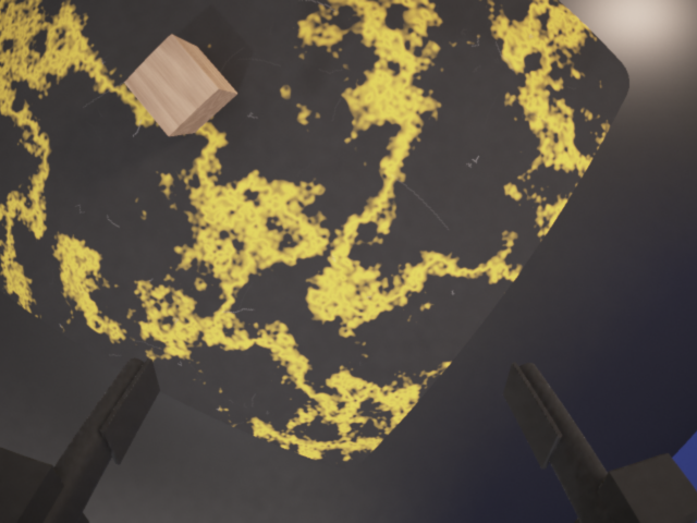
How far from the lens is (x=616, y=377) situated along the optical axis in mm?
293

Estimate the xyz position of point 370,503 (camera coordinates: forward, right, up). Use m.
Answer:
(0.331, 0.023, -0.236)

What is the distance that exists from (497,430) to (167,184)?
32.0 centimetres

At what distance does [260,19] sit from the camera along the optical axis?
18.6cm

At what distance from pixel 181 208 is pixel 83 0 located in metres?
0.16

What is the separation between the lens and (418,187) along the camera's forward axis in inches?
8.86

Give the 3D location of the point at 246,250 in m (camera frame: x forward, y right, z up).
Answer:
(0.234, -0.062, 0.007)

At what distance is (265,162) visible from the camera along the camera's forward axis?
21.6cm

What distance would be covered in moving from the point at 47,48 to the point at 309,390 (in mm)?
305

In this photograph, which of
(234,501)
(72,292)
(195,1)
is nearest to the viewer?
(195,1)

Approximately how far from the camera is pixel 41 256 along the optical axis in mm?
227

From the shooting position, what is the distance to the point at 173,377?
0.27 meters

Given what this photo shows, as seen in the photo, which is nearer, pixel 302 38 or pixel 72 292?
pixel 302 38

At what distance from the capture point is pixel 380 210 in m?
0.23

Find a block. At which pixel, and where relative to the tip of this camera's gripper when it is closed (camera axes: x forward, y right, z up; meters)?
(180,87), offset (0.065, -0.075, 0.114)

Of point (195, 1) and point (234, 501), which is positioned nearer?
point (195, 1)

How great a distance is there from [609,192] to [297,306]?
231 mm

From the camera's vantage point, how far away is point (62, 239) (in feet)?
0.73
